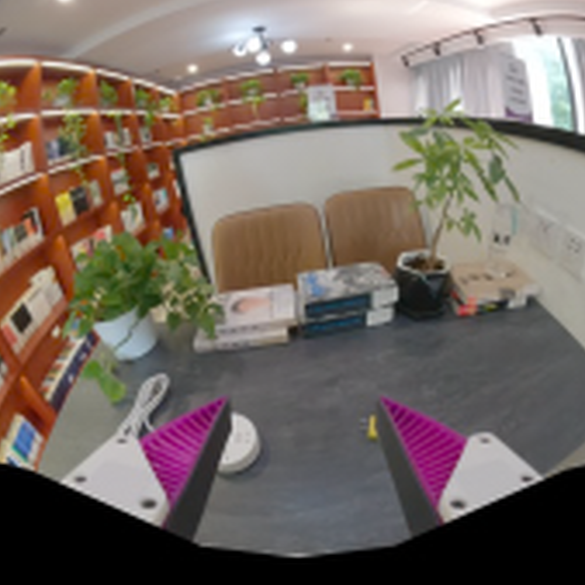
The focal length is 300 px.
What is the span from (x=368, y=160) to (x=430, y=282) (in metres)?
1.138

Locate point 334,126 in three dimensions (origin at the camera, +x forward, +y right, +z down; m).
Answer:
(1.396, 0.213, -0.861)

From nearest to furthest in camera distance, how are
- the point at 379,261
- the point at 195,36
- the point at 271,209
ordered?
the point at 271,209
the point at 379,261
the point at 195,36

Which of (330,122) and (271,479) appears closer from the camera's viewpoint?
(271,479)

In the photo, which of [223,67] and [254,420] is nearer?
[254,420]

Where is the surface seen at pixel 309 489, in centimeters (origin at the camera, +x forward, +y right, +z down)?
(35.5, 2.3, 27.4)

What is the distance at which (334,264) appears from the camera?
46.82 inches

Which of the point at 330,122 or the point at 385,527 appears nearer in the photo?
the point at 385,527

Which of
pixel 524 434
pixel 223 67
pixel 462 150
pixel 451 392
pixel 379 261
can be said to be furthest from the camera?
pixel 223 67

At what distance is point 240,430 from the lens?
1.406ft

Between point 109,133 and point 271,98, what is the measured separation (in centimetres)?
265.3

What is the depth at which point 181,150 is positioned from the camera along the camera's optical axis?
1.422 metres

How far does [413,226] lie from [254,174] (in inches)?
33.66

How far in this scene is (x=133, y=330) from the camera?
0.622m

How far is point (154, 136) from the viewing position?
10.672 feet

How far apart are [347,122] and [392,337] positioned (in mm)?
1260

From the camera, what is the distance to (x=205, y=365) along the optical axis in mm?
616

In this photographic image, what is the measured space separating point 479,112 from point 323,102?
238.3cm

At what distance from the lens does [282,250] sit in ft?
3.617

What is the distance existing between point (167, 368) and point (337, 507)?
459 mm

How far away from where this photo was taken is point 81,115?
1.603 meters

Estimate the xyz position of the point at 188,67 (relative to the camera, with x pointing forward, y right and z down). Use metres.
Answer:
(3.007, -1.408, -2.975)

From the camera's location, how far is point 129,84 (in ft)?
7.376
